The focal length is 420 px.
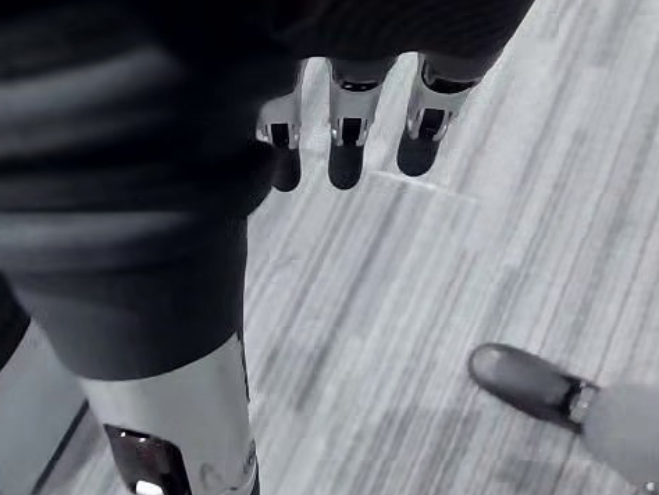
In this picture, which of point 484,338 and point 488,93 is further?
point 488,93

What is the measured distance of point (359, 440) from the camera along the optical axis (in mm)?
561

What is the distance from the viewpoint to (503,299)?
1.926 ft

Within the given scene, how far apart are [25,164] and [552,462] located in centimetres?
61.3

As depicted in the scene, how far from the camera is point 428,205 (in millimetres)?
661

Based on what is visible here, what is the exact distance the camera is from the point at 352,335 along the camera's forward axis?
0.615 metres

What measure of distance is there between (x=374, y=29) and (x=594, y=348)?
0.593m

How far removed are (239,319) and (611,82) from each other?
776mm

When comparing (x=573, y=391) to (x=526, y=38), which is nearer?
(x=573, y=391)

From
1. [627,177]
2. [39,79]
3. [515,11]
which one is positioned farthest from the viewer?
[627,177]

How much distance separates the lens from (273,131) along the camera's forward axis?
140 mm

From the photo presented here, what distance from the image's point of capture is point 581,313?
0.559 m

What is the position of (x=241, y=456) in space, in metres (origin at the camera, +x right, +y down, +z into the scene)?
(-0.014, 0.033, 0.063)

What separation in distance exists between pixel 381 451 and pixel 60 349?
57.5cm

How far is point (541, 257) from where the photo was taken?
23.44 inches

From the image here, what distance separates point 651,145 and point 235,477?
29.10 inches

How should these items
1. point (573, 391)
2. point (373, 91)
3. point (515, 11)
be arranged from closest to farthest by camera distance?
point (515, 11) < point (373, 91) < point (573, 391)

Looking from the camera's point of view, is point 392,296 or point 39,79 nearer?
point 39,79

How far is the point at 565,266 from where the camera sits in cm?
58.5

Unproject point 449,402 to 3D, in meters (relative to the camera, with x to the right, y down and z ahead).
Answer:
(0.159, 0.206, 0.554)

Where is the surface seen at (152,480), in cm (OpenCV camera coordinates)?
(-2.4, 3.2, 5.4)

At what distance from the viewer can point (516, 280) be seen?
1.944ft

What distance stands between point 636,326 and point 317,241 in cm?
43.9
